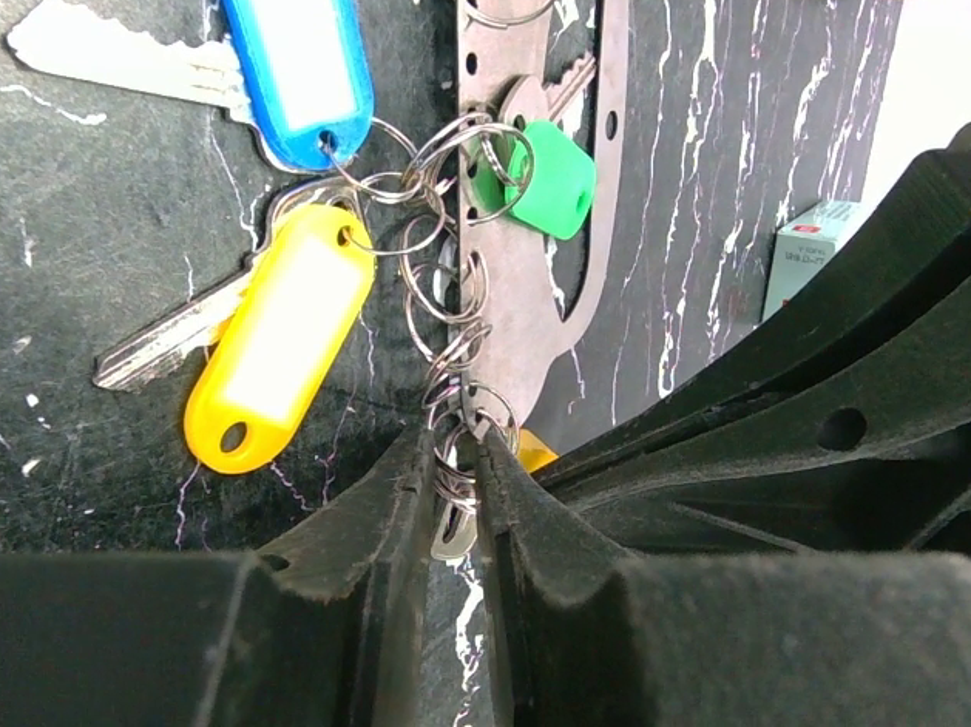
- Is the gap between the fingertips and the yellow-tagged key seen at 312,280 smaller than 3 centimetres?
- No
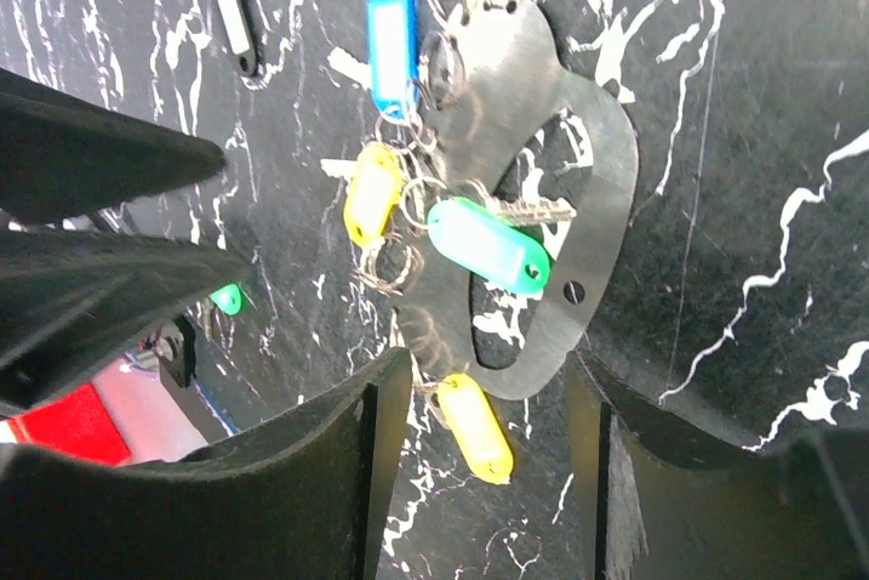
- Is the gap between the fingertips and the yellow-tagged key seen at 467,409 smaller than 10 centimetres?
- Yes
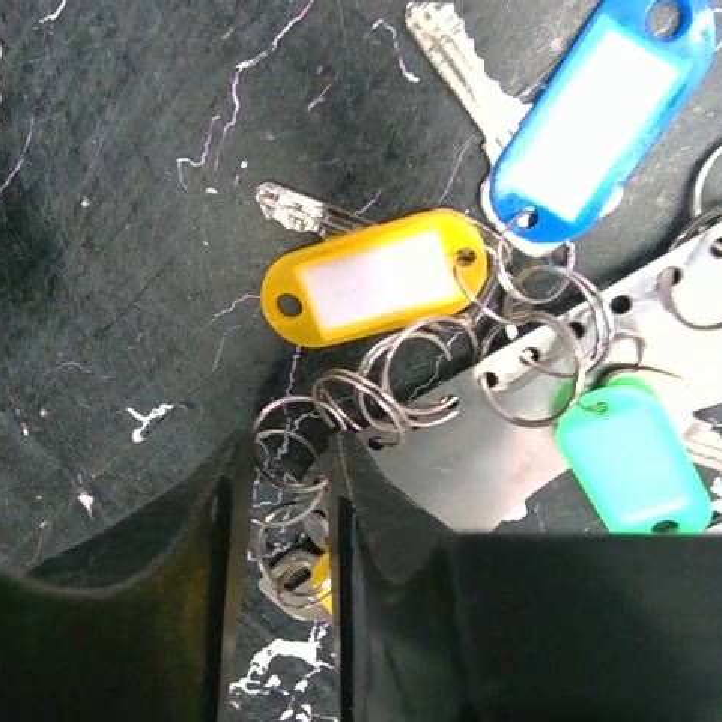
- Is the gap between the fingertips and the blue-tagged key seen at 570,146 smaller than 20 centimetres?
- Yes
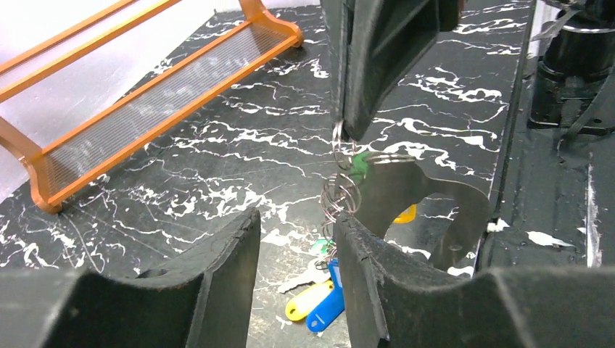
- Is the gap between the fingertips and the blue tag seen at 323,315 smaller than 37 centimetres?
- Yes
